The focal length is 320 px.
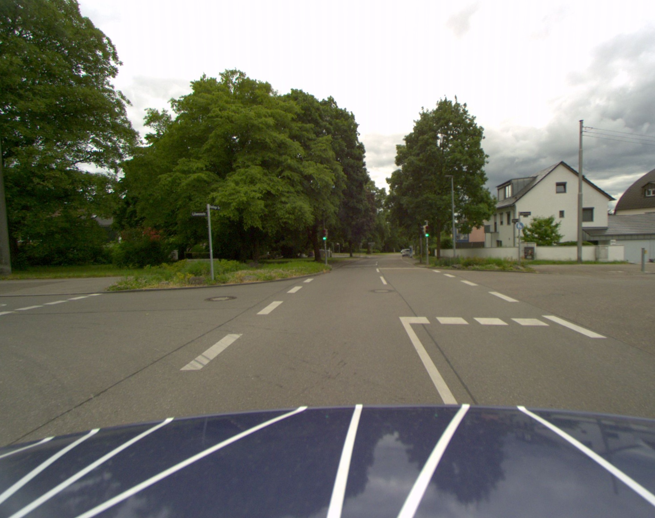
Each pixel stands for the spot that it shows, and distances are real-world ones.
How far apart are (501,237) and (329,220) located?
71.2ft

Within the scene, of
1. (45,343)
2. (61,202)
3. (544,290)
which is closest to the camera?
(45,343)

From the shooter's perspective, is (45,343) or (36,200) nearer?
(45,343)

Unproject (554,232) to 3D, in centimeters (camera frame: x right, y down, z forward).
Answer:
(1745, -198, 2232)

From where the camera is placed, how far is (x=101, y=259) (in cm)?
2917

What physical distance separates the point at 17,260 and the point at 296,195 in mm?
15826

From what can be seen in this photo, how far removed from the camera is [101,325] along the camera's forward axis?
7.35 metres

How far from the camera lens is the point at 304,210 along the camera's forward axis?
768 inches

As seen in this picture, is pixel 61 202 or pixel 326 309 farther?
pixel 61 202

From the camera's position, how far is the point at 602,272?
49.2 feet

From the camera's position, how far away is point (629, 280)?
11889mm

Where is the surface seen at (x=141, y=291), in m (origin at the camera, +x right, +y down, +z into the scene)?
(-6.13, 1.07, 11.35)

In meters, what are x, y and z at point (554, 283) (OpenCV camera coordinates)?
(8.93, 0.98, 11.50)

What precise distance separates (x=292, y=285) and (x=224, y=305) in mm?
4273

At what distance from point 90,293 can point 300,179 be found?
13926mm

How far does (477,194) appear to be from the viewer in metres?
24.0

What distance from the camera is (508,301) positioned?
8434 millimetres

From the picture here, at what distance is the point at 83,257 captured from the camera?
27250mm

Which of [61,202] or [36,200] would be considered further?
[61,202]

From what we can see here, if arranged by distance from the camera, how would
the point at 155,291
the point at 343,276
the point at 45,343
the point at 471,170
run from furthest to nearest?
the point at 471,170, the point at 343,276, the point at 155,291, the point at 45,343

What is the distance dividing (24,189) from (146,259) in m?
8.47

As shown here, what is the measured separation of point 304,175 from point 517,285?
16.2 meters

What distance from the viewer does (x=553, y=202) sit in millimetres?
26822
